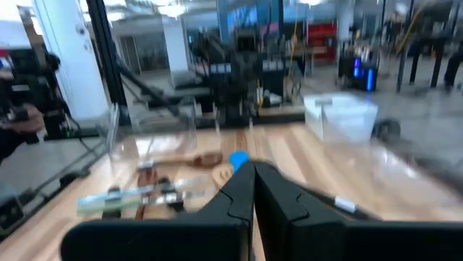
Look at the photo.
(1) Gripper-frame vertical error to the small white label at 343,203 in millimetres? Use signs: + is up.
Solution: -173
(2) How far is the small white label at 343,203 in front of your fingers, counting only the gripper's forward direction in millimetres?
Solution: 202
(3) how much to nudge the hand left or right for the small white label at 343,203
Use millimetres. Use signs: + is right.
Solution: 160
